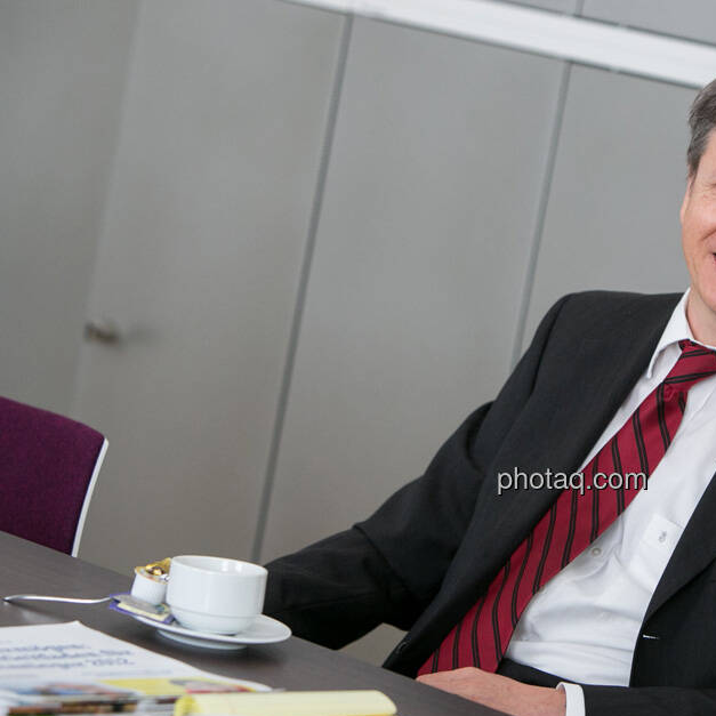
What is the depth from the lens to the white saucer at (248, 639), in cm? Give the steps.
Edges: (131, 616), (291, 637)
Physical span across the view ≈ 13.7 cm
Apparent span = sqrt((291 - 131)^2 + (637 - 616)^2) = 161 px
Focal length ≈ 2870 px
Distance = focal length * physical span / apparent span = 2870 * 13.7 / 161 = 244.2 cm
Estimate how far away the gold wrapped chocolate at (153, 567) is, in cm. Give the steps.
Edges: (135, 572), (171, 561)
Physical span across the view ≈ 3.2 cm
Apparent span = sqrt((171 - 135)^2 + (572 - 561)^2) = 38 px
Distance = focal length * physical span / apparent span = 2870 * 3.2 / 38 = 241.7 cm
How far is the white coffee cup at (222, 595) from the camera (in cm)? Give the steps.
Edges: (165, 595), (265, 595)
Physical span across the view ≈ 8.5 cm
Apparent span = 265 - 165 = 100 px
Distance = focal length * physical span / apparent span = 2870 * 8.5 / 100 = 243.9 cm
